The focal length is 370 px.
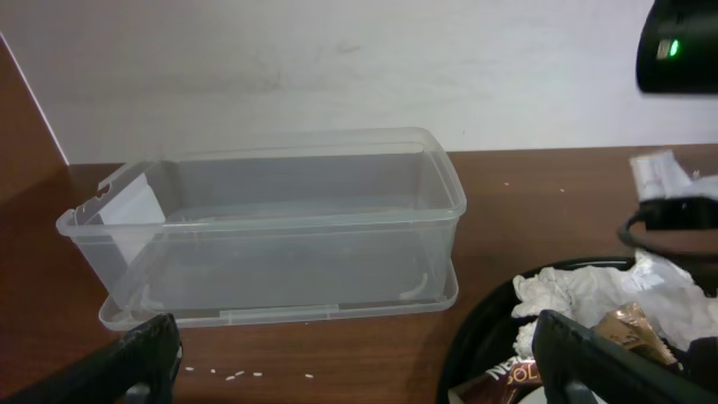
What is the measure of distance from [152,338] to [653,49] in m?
0.249

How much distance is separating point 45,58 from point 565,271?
0.761 m

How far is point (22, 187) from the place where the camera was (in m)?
0.565

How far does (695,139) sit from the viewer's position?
60.1 centimetres

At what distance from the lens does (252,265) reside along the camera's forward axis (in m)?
0.293

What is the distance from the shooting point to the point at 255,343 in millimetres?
298

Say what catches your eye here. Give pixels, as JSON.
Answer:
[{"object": "clear plastic tub", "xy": [269, 225]}]

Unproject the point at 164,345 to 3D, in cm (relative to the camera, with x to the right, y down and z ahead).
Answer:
(-4.7, 3.4, 8.7)

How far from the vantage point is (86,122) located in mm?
608

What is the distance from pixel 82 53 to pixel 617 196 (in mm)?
797

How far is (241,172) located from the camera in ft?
1.452

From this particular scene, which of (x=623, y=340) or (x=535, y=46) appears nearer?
(x=623, y=340)

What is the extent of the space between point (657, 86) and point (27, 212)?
0.703 meters

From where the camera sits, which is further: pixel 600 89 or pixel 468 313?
pixel 600 89

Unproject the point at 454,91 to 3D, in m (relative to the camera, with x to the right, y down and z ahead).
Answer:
(0.149, -0.175, 0.570)

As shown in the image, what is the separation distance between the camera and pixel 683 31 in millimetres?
175

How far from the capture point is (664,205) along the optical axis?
0.228 metres

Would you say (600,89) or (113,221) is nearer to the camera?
(113,221)
